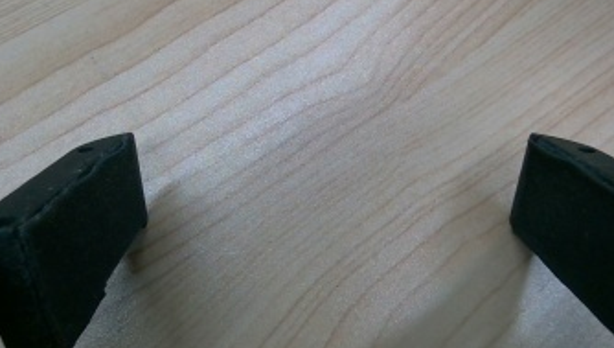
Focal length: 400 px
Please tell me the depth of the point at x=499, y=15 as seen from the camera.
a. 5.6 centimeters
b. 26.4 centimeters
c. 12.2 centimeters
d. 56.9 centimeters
c.
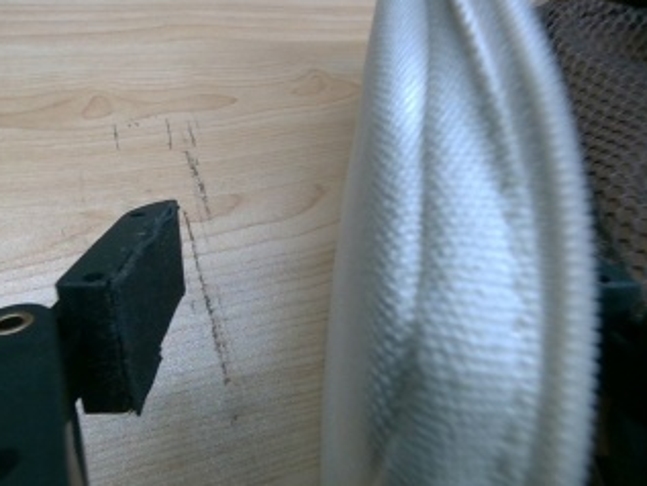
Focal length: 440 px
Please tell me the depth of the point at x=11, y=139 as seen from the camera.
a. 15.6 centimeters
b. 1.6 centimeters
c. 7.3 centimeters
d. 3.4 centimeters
a.
